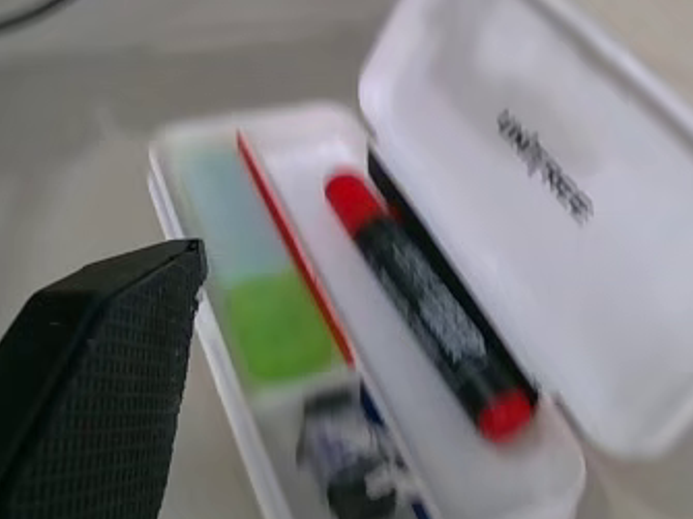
the marker at <418, 300> camera depth: 263 millimetres.
the surface at <454, 135> camera range: 295 millimetres.
the surface at <547, 304> distance from viewpoint: 248 millimetres.
depth to the surface at <644, 92>: 224 millimetres.
the surface at <71, 118> camera depth: 360 millimetres.
distance from the marker at <418, 300> to the surface at <547, 304>: 41 millimetres.
